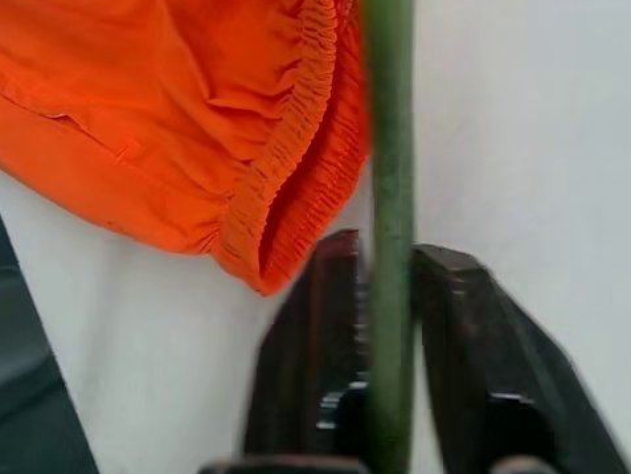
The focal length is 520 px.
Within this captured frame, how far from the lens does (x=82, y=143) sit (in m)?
0.193

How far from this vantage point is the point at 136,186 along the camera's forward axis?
19.2 centimetres

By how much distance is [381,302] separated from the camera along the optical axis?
0.077m

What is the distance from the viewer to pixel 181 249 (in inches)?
7.31

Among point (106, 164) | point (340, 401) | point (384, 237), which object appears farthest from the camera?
point (106, 164)

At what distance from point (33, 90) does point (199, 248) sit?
3.37 inches

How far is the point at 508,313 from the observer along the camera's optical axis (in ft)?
0.223

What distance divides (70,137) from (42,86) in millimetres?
23

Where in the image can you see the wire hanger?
(388,98)

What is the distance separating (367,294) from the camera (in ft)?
0.235

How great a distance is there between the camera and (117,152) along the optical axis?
193 millimetres

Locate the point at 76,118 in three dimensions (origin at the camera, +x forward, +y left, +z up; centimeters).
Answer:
(19.4, 8.6, 4.3)

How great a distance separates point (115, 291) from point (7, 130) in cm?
7.1

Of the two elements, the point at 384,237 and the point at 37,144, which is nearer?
the point at 384,237

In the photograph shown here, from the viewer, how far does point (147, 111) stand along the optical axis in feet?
0.648

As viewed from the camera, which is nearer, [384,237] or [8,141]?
[384,237]

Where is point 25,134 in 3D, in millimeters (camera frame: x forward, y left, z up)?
(193, 104, 37)

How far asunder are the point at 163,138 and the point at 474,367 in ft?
0.531
